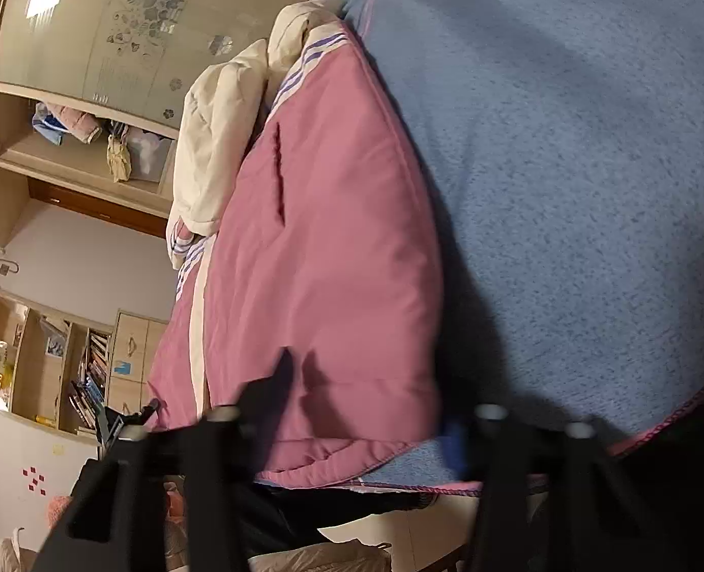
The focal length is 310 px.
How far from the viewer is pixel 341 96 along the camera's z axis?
0.167 meters

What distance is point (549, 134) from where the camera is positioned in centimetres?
7.8

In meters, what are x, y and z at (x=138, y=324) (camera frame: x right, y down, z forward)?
(-1.330, 0.248, 1.608)

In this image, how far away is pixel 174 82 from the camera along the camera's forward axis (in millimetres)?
903

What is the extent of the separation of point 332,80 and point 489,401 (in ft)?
0.699

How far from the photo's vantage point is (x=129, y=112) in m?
0.953

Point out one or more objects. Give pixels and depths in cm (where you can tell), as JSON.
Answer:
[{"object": "pink jacket", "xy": [331, 258]}, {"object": "bedspread", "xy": [591, 172], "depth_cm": 6.7}]

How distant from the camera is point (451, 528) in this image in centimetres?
57.6

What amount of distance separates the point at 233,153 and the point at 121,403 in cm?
179.1

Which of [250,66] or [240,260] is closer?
[240,260]

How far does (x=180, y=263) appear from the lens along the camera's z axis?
0.547 metres

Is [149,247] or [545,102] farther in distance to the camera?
[149,247]

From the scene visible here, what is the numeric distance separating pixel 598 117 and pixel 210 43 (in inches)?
50.31

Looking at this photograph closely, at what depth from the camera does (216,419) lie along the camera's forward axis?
7.8 centimetres

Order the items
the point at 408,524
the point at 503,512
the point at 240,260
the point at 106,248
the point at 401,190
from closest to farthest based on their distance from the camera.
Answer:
the point at 503,512, the point at 401,190, the point at 240,260, the point at 408,524, the point at 106,248

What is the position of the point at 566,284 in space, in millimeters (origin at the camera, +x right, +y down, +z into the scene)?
(63, 0, 75)

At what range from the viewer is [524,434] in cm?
6.7

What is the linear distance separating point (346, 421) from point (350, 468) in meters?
0.072
